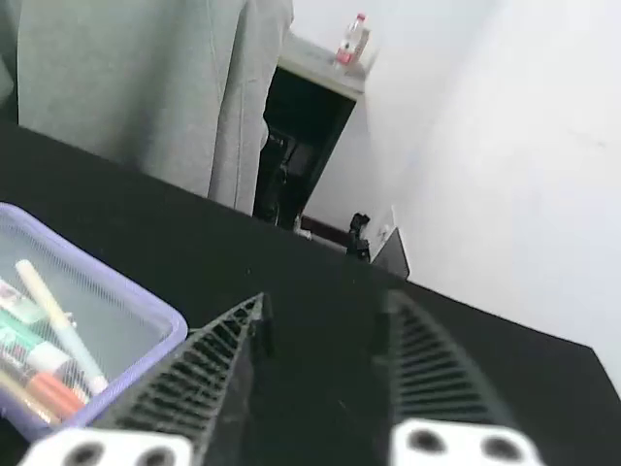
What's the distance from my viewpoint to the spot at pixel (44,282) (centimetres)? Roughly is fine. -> around 34 centimetres
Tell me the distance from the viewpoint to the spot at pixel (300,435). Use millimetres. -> around 321 millimetres
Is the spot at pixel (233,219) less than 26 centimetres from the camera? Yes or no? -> no
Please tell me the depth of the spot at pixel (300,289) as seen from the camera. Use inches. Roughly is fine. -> around 18 inches
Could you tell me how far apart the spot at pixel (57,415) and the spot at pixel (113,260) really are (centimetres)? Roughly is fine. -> around 15 centimetres
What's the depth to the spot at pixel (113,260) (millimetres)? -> around 384 millimetres
